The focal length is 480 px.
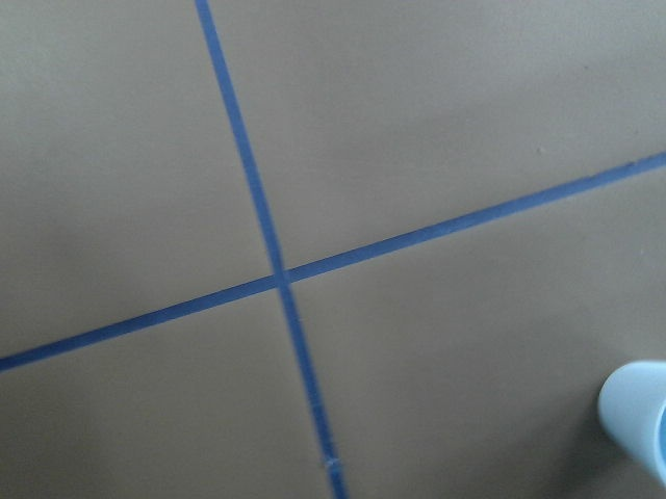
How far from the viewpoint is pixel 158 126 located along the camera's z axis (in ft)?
1.126

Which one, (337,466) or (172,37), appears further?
(172,37)

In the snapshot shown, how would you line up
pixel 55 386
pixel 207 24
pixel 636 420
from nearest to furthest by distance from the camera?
pixel 636 420 → pixel 55 386 → pixel 207 24

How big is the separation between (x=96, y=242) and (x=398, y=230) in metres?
0.209

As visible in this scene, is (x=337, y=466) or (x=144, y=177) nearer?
(x=337, y=466)

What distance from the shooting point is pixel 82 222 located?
1.102ft

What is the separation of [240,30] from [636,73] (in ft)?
0.949

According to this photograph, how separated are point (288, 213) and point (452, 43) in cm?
17.1

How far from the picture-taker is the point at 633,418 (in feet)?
0.971

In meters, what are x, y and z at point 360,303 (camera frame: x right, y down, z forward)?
(0.018, 0.034, 0.328)

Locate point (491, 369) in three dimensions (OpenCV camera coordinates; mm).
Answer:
(106, 79, 324)

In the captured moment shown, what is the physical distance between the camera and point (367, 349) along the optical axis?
325mm

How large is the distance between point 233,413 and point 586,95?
33.3 cm

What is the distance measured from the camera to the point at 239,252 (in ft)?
1.093

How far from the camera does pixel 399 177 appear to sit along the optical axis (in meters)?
0.339

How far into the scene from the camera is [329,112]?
1.128 ft

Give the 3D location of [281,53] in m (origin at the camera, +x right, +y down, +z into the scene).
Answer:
(-0.037, -0.143, 0.349)

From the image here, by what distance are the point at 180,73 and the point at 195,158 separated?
0.064 metres

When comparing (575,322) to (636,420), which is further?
(575,322)

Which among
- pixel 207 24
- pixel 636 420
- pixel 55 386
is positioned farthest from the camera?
pixel 207 24

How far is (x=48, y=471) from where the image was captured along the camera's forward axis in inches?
12.48

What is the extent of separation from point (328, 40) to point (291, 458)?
0.959 feet

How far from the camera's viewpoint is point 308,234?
33.4 centimetres
